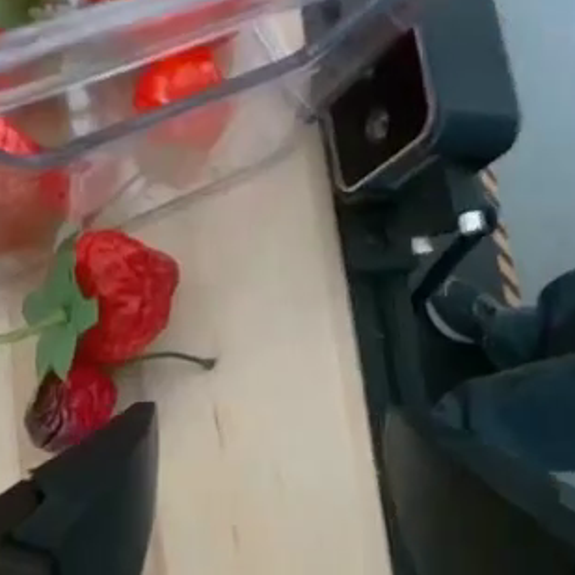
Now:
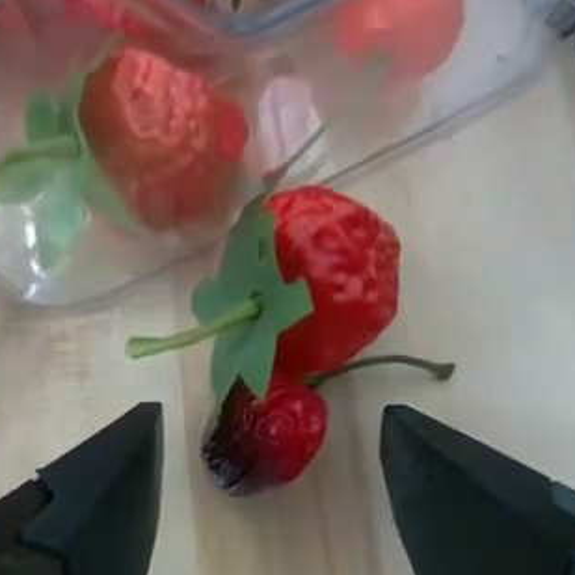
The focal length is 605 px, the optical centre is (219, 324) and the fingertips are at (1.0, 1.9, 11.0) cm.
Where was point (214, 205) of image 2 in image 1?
[43, 236]
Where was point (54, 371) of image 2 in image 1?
out of view
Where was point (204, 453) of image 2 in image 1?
[26, 421]
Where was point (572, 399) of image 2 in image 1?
[296, 386]
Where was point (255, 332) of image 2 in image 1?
[64, 333]
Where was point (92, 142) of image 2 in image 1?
out of view
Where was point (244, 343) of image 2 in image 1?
[56, 341]
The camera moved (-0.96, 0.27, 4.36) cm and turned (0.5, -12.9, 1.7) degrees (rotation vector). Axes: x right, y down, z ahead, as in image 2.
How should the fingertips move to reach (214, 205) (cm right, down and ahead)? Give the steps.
Same point in image 1: (43, 236)
Lens distortion: small
With the camera's turn undone = (43, 236) rotated by (-0.5, 12.9, -1.7) degrees = (182, 248)
Parallax in y = 248 - 205 = 43 px
Pixels from centre = 248 - 324 = -76 px
Depth = (focal length * move down - pixels from centre * move ahead) / parallax = (605 * 0.27 - (-76) * 4.36) / 43 = (163.35 - (-331.36)) / 43 = 494.71 / 43 = 11.5 cm
Right of the camera = (x - centre x) * depth / focal length = (214 - 219) * 11.5 / 605 = -0.1 cm
Down from the camera = (y - centre y) * depth / focal length = (205 - 324) * 11.5 / 605 = -2.3 cm
Offset = (right, down, depth) - fingertips = (-0.1, -2.3, 11.5) - (1.0, 1.9, 11.0) = (-1.1, -4.2, 0.5) cm
Between the fingers? no
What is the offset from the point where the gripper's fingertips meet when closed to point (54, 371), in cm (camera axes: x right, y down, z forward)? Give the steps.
Same point in image 1: out of view, so can't triangulate
Estimated depth: about 11.9 cm
Right of the camera = (x - centre x) * depth / focal length = (54 - 219) * 11.9 / 605 = -3.2 cm
Down from the camera = (y - centre y) * depth / focal length = (371 - 324) * 11.9 / 605 = 0.9 cm
Offset = (right, down, depth) - fingertips = (-3.2, 0.9, 11.9) - (1.0, 1.9, 11.0) = (-4.2, -1.0, 0.9) cm
Between the fingers? maybe
